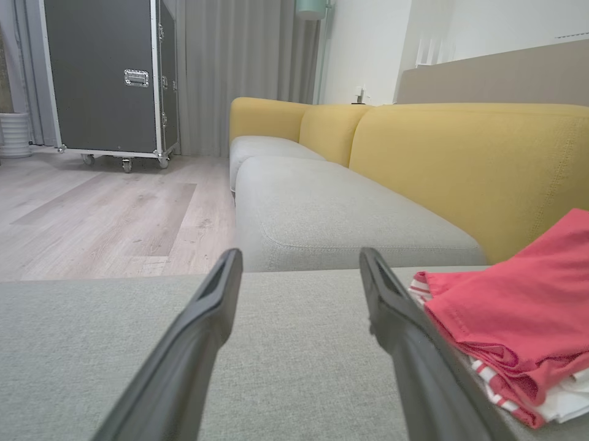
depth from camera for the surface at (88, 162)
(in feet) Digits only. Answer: 8.2
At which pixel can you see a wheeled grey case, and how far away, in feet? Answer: (102, 73), 6.9 ft
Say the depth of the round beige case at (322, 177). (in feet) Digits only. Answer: not in this picture
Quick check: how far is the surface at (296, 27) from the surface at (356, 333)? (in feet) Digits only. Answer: 12.3
